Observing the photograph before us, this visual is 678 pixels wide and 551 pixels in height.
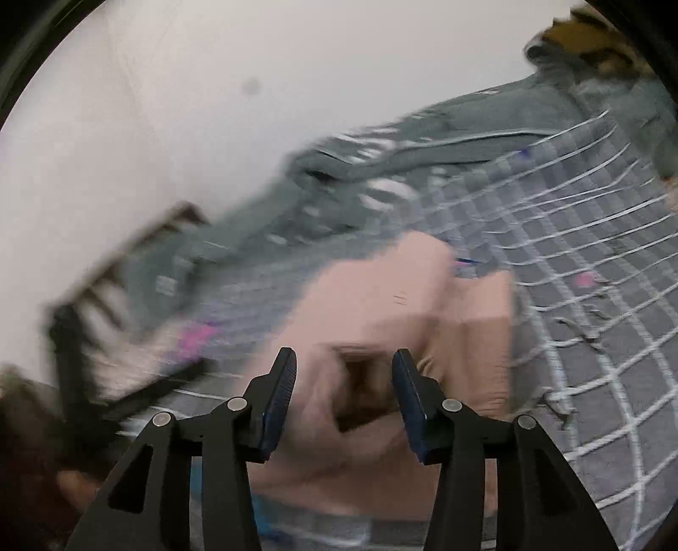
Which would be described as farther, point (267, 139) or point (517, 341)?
point (267, 139)

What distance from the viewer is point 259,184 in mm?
991

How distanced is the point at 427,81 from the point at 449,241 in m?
0.609

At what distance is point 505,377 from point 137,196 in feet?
4.592

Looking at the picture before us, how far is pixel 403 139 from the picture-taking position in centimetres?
46.1

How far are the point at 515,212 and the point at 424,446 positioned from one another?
0.347 meters

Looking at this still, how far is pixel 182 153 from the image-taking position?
979mm

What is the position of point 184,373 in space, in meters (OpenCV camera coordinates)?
(-0.127, 0.067, 0.172)

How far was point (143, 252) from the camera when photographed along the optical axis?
0.770m

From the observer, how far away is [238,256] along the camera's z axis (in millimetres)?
616

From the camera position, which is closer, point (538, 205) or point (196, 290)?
point (538, 205)

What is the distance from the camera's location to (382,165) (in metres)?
0.454

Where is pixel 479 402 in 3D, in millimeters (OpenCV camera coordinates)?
(77, 65, 125)

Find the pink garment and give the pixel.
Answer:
[382,305]

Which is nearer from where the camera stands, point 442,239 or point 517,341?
point 517,341

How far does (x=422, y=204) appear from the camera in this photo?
40.5 cm

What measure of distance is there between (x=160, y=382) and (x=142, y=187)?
126.8 centimetres

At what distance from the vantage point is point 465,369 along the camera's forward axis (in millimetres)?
140
